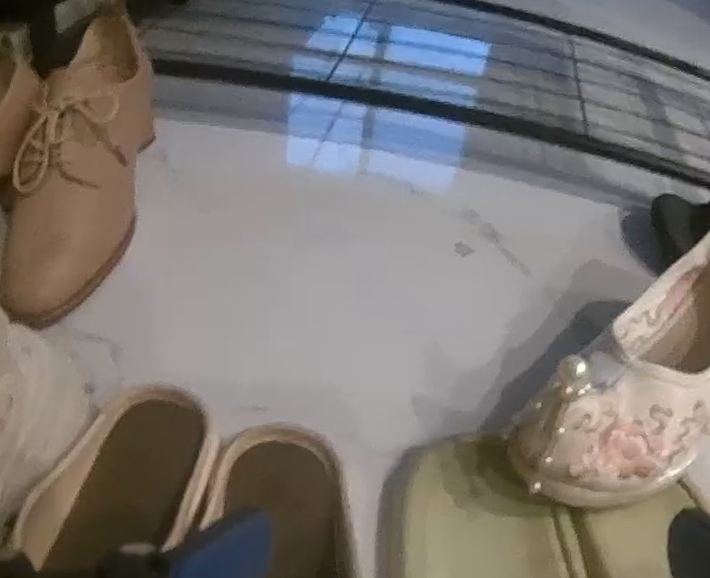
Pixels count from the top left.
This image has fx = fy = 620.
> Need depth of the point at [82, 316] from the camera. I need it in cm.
36.8 cm.
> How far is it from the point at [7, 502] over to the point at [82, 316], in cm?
14.9 cm.
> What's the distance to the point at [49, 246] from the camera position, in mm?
355 mm.
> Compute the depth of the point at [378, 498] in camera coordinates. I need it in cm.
30.0 cm.
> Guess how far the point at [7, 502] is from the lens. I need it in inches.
9.5 in.
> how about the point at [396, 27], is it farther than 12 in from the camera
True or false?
True.
